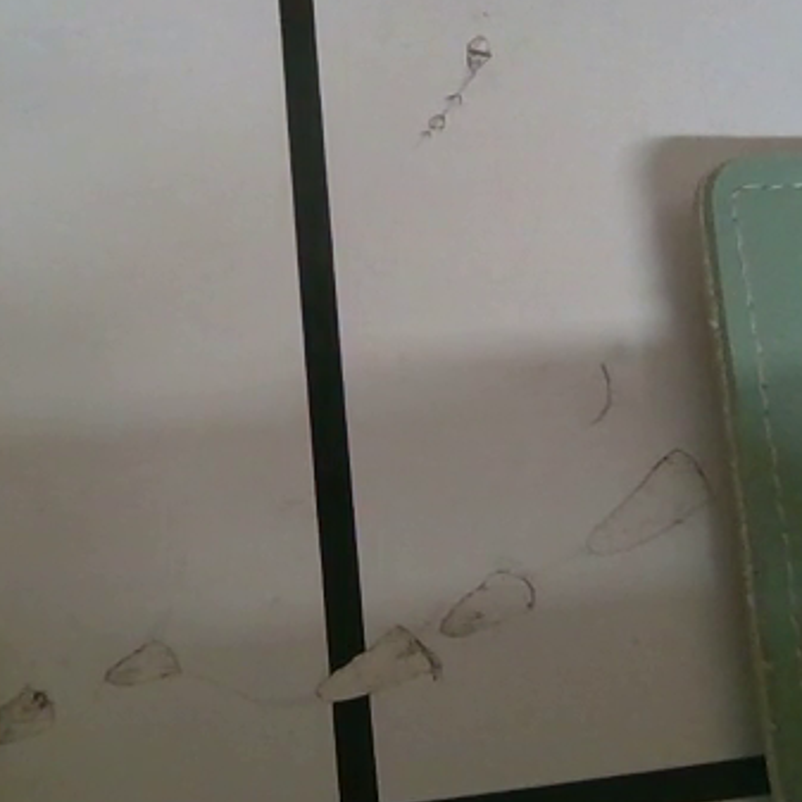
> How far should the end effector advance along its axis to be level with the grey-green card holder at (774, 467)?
About 13 mm along the axis.
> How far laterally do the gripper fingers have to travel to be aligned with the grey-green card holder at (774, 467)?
Maybe 35 mm to the right.
